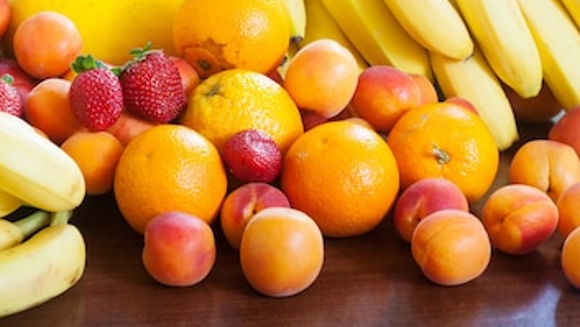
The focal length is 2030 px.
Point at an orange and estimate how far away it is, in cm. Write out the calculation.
Pixel: (340, 176)
Endpoints: (299, 137), (383, 217)
Apparent size = sqrt((383 - 299)**2 + (217 - 137)**2) = 116 px
Real size ~ 7.6 cm
Distance from the camera = focal length * real size / apparent size = 2030 * 7.6 / 116 = 133.0 cm
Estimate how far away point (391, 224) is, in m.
1.357
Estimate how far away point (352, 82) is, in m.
1.386
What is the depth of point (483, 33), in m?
1.447
